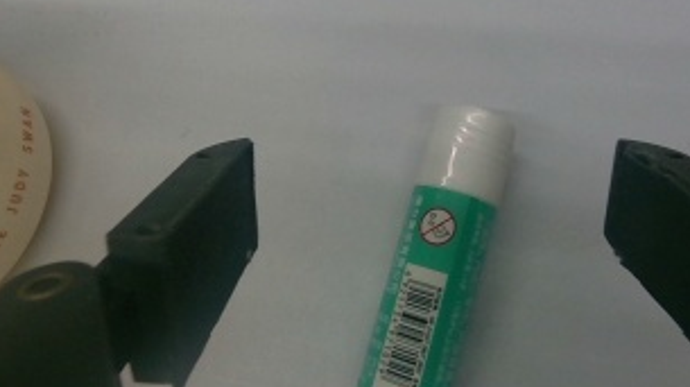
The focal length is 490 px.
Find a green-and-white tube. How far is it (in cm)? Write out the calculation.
Position in the image: (437, 268)
Edge pixels: (398, 248), (479, 271)
Span in pixels = √((479 - 398)² + (271 - 248)²) = 84 px
Actual span ≈ 2.2 cm
Depth = focal length × actual span / span in pixels = 490 × 2.2 / 84 = 12.8 cm
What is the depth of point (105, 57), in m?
0.192
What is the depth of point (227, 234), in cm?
8.4
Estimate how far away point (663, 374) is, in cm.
13.5
